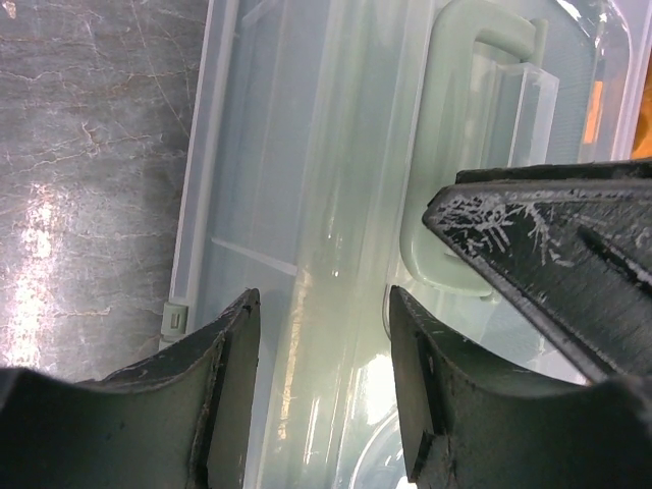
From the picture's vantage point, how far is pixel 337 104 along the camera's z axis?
0.423 feet

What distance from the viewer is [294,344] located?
133 millimetres

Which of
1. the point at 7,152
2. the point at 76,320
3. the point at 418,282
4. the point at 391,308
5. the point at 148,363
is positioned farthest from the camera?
the point at 76,320

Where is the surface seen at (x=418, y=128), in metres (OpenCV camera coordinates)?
(0.032, -0.043, 0.146)

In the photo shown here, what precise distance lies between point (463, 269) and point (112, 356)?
26.4 centimetres

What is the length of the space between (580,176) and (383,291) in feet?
0.25

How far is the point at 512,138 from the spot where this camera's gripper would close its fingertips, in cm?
10.2

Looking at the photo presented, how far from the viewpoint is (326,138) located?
12.9cm

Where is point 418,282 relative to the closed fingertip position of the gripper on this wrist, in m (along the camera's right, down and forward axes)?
(0.035, -0.005, 0.006)

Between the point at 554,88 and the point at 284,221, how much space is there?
13.3 cm

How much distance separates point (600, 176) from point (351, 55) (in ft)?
0.27

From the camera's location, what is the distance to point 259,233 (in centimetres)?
15.8

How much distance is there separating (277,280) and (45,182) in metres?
0.22

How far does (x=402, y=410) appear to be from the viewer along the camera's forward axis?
11.4 centimetres

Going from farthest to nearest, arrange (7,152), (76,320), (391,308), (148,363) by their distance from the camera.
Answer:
1. (76,320)
2. (7,152)
3. (391,308)
4. (148,363)

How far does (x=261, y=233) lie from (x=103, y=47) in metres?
0.21

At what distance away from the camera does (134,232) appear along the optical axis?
0.29 m

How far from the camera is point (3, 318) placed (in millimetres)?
260

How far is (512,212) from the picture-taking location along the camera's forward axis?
0.318 feet

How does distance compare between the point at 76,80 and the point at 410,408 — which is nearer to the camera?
the point at 410,408

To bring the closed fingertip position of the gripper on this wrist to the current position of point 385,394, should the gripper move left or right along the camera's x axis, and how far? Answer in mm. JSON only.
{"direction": "right", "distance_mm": 23}

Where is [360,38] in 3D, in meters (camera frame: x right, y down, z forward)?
(0.009, -0.068, 0.129)

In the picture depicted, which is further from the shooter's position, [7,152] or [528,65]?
[7,152]

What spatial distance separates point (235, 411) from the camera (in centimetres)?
9.9

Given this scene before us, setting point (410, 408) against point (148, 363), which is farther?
point (410, 408)

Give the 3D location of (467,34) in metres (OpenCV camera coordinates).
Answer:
(0.050, -0.079, 0.148)

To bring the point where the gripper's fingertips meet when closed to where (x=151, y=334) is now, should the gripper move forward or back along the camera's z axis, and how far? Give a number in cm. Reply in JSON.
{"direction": "forward", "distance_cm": 15.6}
